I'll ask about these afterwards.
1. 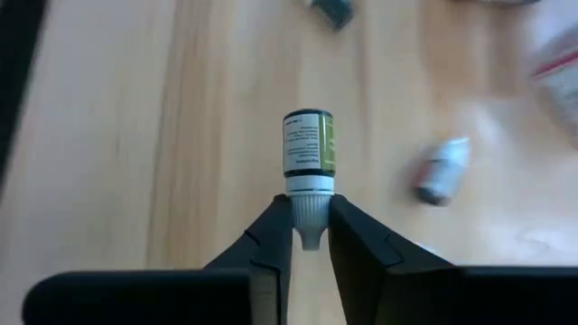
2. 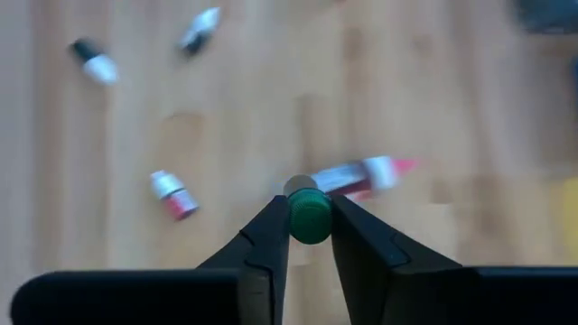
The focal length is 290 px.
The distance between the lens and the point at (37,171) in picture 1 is 135mm.
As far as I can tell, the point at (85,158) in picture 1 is 141mm from the camera.
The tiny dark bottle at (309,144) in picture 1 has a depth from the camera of 104mm.
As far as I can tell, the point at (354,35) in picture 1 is 193mm from the camera.
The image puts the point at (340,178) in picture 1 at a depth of 171mm.
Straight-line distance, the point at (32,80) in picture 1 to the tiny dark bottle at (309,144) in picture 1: 141mm.
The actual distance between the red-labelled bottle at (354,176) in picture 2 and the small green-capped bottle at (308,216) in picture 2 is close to 146mm.
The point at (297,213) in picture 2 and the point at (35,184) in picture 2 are 284mm apart.
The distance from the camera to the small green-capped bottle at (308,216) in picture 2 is 96mm.
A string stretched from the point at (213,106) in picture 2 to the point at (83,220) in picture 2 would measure 154mm.
